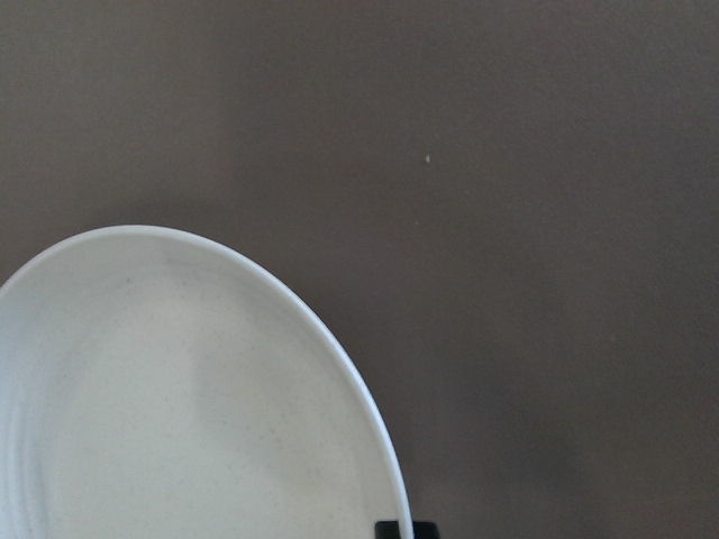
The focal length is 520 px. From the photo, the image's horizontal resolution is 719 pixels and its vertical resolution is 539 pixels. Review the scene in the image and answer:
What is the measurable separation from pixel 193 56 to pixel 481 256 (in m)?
0.14

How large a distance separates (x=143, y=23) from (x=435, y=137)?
139mm

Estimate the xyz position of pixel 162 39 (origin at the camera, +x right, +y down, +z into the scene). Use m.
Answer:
(-0.083, -0.095, 0.216)

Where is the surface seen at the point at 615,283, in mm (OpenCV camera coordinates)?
(77, 5, 158)

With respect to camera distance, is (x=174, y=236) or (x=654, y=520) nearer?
(x=654, y=520)

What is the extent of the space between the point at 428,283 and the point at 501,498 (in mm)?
75

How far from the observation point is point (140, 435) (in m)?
0.21

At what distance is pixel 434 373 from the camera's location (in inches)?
7.02

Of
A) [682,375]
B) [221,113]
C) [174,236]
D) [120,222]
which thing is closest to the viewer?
[682,375]

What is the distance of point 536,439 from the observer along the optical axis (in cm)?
16.7

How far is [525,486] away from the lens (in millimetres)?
169

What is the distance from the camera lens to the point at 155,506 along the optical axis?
0.21 metres

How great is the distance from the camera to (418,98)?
0.585ft

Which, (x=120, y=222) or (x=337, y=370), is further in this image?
(x=120, y=222)

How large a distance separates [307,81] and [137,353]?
0.410ft

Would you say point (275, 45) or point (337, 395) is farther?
point (275, 45)

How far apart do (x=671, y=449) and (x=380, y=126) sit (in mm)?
138

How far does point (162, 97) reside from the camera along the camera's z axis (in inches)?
8.55

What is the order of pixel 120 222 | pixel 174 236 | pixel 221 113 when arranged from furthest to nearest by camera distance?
pixel 120 222 → pixel 221 113 → pixel 174 236

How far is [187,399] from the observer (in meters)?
0.20

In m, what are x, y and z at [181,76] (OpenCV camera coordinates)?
(-0.074, -0.079, 0.214)

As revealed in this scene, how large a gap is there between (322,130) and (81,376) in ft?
0.47

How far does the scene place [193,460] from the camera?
0.659 feet
